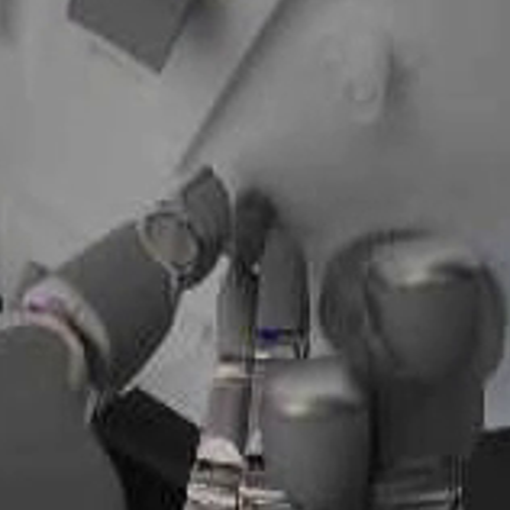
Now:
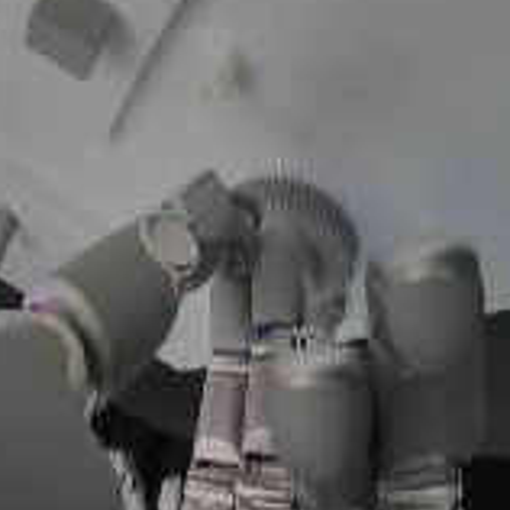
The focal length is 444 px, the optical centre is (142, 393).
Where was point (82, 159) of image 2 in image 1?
[140, 204]
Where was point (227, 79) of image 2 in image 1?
[370, 87]
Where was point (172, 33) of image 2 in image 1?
[286, 16]
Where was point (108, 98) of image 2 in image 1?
[185, 110]
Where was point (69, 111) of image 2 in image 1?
[126, 135]
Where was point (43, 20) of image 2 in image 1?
out of view
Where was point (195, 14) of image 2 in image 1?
out of view
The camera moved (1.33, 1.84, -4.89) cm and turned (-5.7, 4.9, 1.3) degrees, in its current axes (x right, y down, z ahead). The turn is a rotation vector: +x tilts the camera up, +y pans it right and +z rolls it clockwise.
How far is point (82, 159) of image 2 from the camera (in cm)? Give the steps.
In image 1: (140, 204)
Lens distortion: too large to triangulate
Estimated depth: about 19.9 cm
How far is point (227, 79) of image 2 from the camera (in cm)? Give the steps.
In image 1: (370, 87)
Lens distortion: too large to triangulate
Estimated depth: about 12.0 cm
